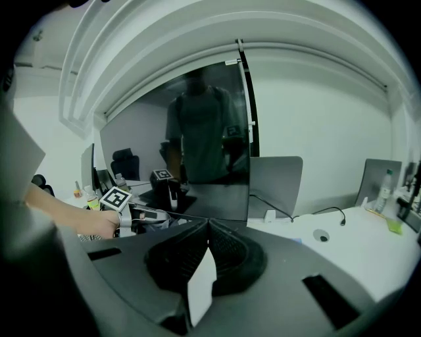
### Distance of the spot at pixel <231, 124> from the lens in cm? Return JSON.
{"answer_cm": 16.9}

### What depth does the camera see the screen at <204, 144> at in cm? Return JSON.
{"answer_cm": 19.2}

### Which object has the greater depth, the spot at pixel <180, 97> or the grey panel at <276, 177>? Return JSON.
{"answer": "grey panel at <276, 177>"}

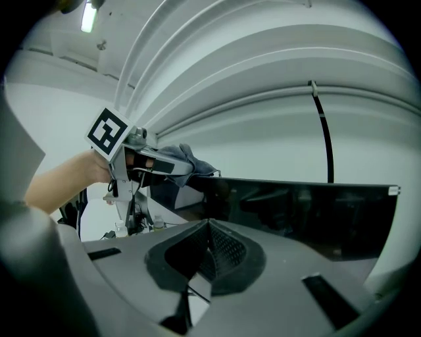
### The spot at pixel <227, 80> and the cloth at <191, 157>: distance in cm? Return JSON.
{"answer_cm": 59.4}

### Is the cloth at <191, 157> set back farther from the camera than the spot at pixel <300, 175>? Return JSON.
{"answer": false}

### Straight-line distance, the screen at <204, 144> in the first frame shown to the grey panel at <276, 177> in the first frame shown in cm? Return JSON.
{"answer_cm": 25.0}

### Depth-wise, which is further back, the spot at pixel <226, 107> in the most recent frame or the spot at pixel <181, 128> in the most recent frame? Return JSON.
{"answer": "spot at pixel <181, 128> in the most recent frame"}

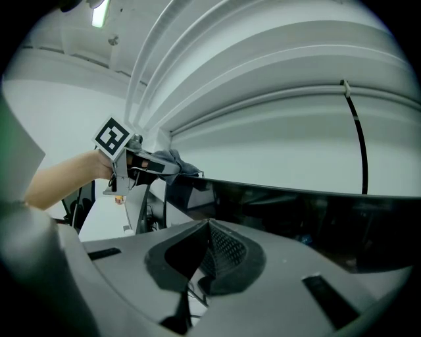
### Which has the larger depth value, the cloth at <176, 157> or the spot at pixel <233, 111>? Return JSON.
{"answer": "spot at pixel <233, 111>"}

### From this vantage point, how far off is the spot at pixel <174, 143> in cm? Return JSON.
{"answer_cm": 124.6}

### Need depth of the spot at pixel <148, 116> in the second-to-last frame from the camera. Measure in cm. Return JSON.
{"answer_cm": 118.7}

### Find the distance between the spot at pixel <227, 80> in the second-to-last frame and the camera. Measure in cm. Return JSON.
{"answer_cm": 47.2}

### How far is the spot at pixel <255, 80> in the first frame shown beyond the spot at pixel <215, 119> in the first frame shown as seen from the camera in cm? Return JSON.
{"answer_cm": 26.8}

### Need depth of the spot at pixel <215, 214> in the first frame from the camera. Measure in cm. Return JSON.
{"answer_cm": 23.5}

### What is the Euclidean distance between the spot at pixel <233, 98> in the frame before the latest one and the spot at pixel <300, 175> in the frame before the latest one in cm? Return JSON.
{"answer_cm": 64.4}

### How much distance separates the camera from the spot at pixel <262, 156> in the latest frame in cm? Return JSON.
{"answer_cm": 50.4}

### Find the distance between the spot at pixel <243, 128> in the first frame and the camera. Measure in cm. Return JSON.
{"answer_cm": 16.6}

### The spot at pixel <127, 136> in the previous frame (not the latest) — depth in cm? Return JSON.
{"answer_cm": 11.3}

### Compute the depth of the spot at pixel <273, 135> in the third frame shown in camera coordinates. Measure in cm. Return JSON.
{"answer_cm": 47.6}

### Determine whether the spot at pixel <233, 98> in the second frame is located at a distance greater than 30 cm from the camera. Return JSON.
{"answer": true}

